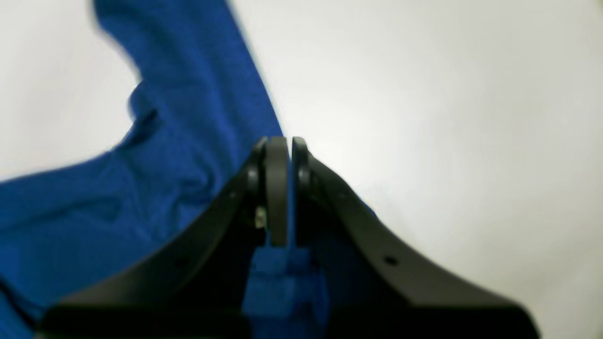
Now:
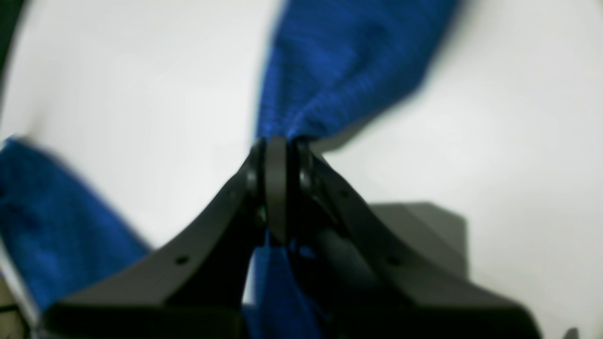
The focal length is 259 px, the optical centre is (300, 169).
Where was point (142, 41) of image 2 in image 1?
[7, 108]
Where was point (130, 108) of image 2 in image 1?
[3, 152]
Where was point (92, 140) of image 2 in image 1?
out of view
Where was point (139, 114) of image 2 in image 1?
[10, 153]
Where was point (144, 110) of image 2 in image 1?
[14, 150]
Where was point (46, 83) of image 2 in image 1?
out of view
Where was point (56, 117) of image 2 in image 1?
out of view
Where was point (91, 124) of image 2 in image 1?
out of view
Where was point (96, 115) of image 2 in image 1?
out of view
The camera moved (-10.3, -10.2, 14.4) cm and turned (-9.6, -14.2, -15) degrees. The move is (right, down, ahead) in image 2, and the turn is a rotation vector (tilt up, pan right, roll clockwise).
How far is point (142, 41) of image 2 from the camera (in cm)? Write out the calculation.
Same point in image 1: (7, 108)
Lens distortion: too large to triangulate
Depth ≈ 19.4 cm
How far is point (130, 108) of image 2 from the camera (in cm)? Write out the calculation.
Same point in image 1: (3, 152)
Lens distortion: too large to triangulate
Depth ≈ 19.6 cm
